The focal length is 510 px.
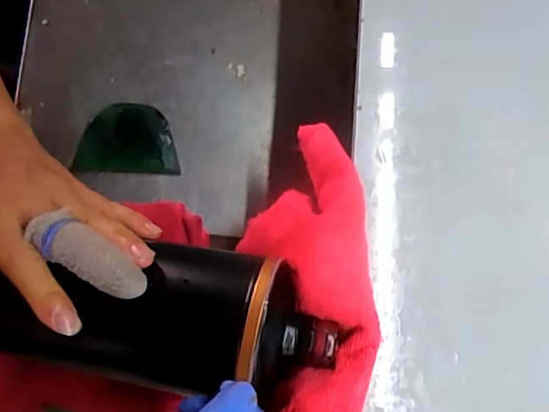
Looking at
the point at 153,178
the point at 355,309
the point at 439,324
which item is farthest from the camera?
the point at 153,178

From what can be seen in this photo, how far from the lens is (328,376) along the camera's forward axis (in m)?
0.255

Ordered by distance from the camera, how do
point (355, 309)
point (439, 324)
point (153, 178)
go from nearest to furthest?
point (355, 309) < point (439, 324) < point (153, 178)

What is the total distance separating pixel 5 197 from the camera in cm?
26.6

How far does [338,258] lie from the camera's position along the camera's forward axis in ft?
0.852

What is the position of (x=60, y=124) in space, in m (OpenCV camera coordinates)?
(-0.174, -0.067, 0.402)

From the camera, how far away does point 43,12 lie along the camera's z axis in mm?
411

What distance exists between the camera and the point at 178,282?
0.261m

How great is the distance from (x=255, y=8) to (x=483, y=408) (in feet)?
1.149

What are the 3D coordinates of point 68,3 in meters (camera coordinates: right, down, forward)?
(-0.173, -0.170, 0.416)

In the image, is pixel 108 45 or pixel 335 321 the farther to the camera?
pixel 108 45

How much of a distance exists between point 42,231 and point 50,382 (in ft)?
0.439

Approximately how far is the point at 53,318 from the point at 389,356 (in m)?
0.178

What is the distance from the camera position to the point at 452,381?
0.933 ft

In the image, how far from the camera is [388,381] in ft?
0.920

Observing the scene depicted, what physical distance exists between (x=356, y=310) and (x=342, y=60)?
257mm

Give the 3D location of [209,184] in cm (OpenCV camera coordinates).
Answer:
(-5.2, -1.7, 40.7)

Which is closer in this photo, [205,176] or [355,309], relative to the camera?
[355,309]

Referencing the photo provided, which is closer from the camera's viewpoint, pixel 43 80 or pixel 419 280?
pixel 419 280

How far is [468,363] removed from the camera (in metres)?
0.287

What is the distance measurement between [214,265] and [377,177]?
0.355ft

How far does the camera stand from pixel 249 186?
1.352 ft

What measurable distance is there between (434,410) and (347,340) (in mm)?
65
